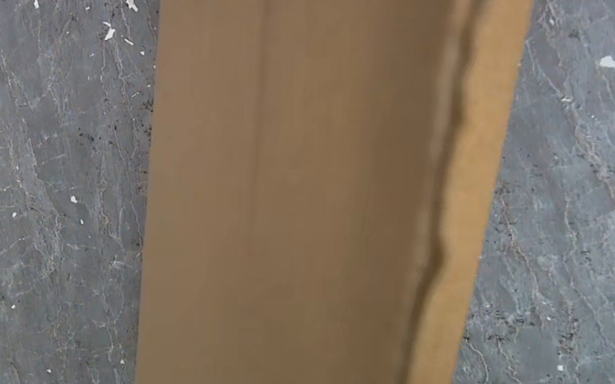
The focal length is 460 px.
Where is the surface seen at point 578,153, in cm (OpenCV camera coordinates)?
(9.9, -1.4, 21.8)

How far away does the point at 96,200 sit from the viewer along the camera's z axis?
0.293 metres

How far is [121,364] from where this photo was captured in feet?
0.983

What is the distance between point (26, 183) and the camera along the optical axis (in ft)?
1.025

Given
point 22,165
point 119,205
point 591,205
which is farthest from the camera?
point 22,165

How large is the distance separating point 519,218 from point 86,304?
0.261 metres

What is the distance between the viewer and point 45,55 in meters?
0.296

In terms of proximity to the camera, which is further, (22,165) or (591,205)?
(22,165)

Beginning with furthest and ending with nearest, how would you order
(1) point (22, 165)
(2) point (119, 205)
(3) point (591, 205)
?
(1) point (22, 165) > (2) point (119, 205) > (3) point (591, 205)

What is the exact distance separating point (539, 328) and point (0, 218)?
353 mm

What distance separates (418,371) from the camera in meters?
0.098

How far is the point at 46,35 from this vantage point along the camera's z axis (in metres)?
0.294

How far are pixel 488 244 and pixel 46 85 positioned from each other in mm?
284

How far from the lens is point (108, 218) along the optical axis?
0.291 metres

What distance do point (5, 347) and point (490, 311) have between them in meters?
0.349

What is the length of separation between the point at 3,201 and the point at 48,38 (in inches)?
5.10

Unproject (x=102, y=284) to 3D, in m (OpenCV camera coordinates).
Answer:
(-0.142, 0.061, 0.298)

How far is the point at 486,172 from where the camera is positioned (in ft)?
0.312

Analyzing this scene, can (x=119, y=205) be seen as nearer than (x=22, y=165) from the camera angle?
Yes

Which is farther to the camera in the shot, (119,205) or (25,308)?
(25,308)

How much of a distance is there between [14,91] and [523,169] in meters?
0.325

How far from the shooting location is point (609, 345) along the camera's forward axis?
22.2cm

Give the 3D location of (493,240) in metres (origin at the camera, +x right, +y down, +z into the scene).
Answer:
(0.074, 0.019, 0.229)
